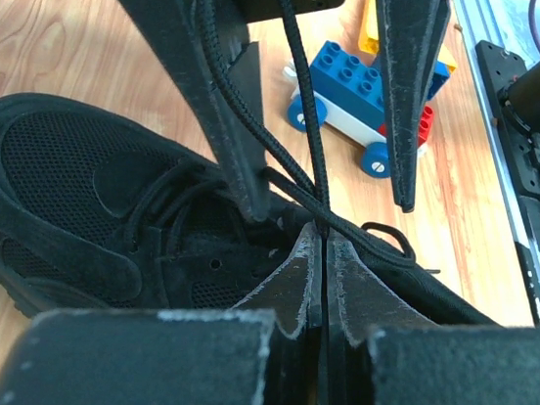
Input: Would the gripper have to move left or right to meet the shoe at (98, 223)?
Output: Should be left.
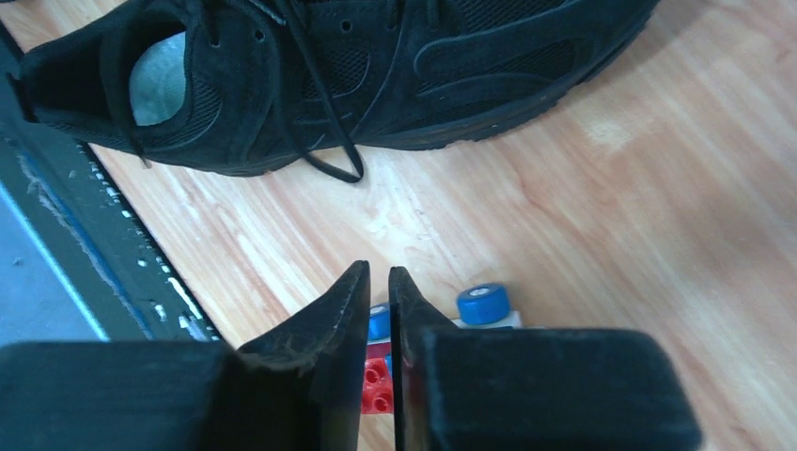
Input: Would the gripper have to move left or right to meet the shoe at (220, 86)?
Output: Should be left.
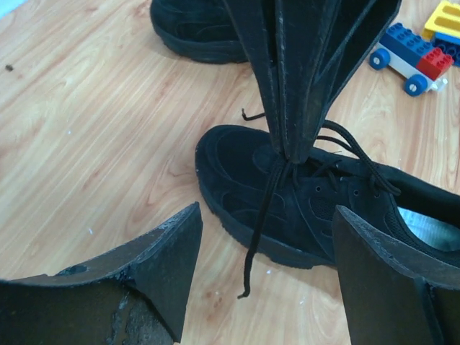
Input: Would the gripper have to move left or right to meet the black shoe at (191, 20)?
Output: Should be left.
